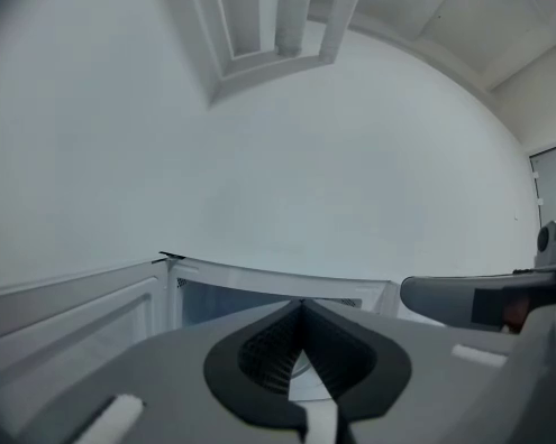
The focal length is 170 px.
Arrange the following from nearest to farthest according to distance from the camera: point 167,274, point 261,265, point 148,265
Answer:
point 148,265 < point 167,274 < point 261,265

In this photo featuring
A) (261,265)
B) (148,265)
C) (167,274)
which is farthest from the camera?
(261,265)

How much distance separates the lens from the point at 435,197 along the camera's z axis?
23.45 inches

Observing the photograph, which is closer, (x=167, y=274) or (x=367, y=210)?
(x=167, y=274)

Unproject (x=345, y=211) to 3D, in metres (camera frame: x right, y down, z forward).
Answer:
(0.247, -0.040, 0.592)

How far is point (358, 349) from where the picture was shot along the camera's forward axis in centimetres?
5.9

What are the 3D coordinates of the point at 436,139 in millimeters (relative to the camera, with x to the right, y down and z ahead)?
(845, -462, 630)

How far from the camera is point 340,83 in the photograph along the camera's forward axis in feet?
2.170

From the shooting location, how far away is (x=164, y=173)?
0.515 metres

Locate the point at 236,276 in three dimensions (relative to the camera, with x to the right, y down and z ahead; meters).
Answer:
(-0.056, 0.072, 0.223)

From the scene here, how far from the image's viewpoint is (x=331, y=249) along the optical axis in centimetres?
57.8

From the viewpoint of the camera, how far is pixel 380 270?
56.8 centimetres

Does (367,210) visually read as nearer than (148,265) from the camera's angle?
No

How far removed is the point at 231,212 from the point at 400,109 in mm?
967

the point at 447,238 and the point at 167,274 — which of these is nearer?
the point at 167,274

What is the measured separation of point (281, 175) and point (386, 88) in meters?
0.807

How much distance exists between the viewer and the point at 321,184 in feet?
1.977

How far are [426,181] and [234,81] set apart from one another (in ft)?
3.360

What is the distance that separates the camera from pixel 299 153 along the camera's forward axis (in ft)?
2.022

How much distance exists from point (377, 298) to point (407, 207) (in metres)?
0.564

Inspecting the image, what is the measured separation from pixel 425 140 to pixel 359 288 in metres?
0.912

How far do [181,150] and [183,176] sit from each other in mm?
95

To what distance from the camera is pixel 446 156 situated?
2.032ft
